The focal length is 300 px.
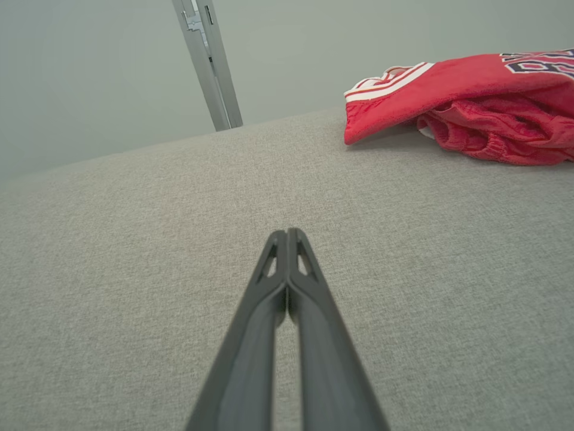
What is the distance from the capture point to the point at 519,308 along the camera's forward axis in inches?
6.60

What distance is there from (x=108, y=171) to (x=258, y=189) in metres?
0.23

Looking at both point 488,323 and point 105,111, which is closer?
point 488,323

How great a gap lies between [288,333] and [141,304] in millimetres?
107

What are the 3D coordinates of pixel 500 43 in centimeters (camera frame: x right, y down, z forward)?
(51.0, -41.1, 70.0)

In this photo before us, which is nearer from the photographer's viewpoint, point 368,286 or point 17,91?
point 368,286

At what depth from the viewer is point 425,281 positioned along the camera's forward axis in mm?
189

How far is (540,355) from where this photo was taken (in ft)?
0.49

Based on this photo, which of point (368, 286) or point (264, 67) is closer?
point (368, 286)

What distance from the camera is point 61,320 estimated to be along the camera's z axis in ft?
0.66

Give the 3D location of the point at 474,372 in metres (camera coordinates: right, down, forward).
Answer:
(0.094, 0.079, 0.148)

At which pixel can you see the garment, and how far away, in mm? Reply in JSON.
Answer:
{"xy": [479, 107], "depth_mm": 254}

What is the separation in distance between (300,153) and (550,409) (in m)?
0.27

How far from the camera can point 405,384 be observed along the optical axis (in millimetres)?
150

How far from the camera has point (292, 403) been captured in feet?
0.49

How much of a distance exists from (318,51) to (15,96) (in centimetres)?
69.8

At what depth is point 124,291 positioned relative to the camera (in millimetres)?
213

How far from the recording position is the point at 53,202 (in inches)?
12.95
